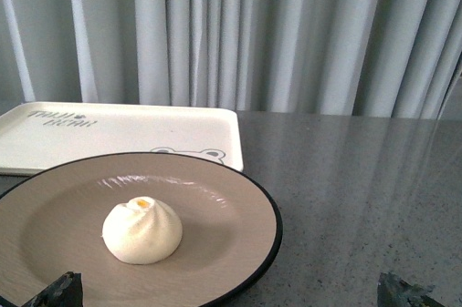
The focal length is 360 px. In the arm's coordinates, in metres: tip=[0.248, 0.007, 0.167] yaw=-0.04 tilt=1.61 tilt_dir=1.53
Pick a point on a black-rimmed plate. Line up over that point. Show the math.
Black-rimmed plate: pixel (38, 226)
Spot straight below the gripper: below the image
Gap right in the image: about -0.133 m
Gap up in the image: about 0.166 m
Image right, in the arm's axes = (cos(yaw), sin(yaw)) = (cos(-0.04), sin(-0.04)) = (0.999, -0.040)
Image up, in the arm's axes = (-sin(yaw), cos(yaw)) = (0.040, 0.999)
Move = gap right * image right + gap up * image up = -0.133 * (0.999, -0.040) + 0.166 * (0.040, 0.999) = (-0.126, 0.171) m
New position = tip + move = (0.248, 0.007) + (-0.126, 0.171) = (0.122, 0.178) m
Distance to move = sqrt((-0.126)^2 + 0.171^2) = 0.212 m
Lined up before the move (within 0.02 m)? 0.212 >= 0.02, so no
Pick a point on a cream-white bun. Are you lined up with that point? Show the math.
Cream-white bun: pixel (141, 230)
Spot straight below the gripper: below the image
Gap right in the image: about -0.045 m
Gap up in the image: about 0.136 m
Image right, in the arm's axes = (cos(yaw), sin(yaw)) = (cos(-0.04), sin(-0.04)) = (0.999, -0.040)
Image up, in the arm's axes = (-sin(yaw), cos(yaw)) = (0.040, 0.999)
Move = gap right * image right + gap up * image up = -0.045 * (0.999, -0.040) + 0.136 * (0.040, 0.999) = (-0.040, 0.138) m
New position = tip + move = (0.248, 0.007) + (-0.040, 0.138) = (0.208, 0.145) m
Distance to move = sqrt((-0.040)^2 + 0.138^2) = 0.144 m
Lined up (within 0.02 m)? 0.144 >= 0.02, so no
